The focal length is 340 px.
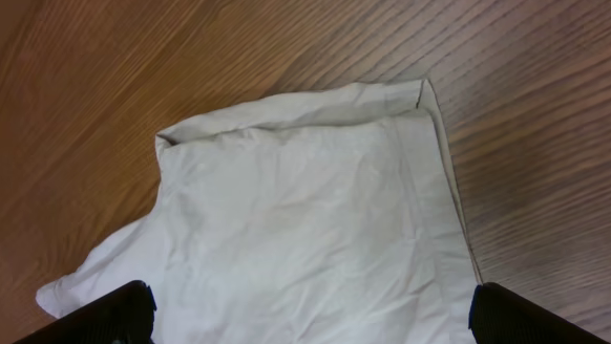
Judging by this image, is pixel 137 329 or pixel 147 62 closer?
pixel 137 329

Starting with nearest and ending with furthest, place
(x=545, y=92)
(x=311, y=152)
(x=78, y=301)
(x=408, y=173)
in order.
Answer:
(x=545, y=92), (x=408, y=173), (x=311, y=152), (x=78, y=301)

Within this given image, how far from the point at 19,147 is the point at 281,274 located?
43.4 centimetres

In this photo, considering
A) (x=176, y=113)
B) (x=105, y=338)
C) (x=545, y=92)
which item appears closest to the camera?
(x=105, y=338)

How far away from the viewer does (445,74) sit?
0.263 metres

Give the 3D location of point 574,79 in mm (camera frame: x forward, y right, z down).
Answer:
(231, 187, -65)

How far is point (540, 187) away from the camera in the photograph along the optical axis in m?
0.252

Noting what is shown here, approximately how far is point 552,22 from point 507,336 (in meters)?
0.242

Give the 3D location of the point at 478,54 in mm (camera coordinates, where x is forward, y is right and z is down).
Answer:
(251, 129, -88)

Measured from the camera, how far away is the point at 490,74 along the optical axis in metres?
0.251

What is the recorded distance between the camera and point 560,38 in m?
0.230

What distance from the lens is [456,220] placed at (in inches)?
11.01

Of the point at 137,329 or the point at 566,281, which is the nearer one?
the point at 137,329

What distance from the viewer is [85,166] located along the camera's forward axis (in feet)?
1.461

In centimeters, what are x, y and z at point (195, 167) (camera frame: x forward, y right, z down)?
(35.5, -11.4, -0.5)

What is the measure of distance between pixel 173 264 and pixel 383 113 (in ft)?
0.947

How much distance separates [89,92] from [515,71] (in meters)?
0.450

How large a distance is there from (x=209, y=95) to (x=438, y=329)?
0.315 meters

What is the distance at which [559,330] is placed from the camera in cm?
6.3

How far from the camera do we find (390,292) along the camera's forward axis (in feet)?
1.031

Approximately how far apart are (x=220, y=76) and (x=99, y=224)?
0.279 metres

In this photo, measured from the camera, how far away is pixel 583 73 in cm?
22.9

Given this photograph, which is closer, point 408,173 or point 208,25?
point 408,173
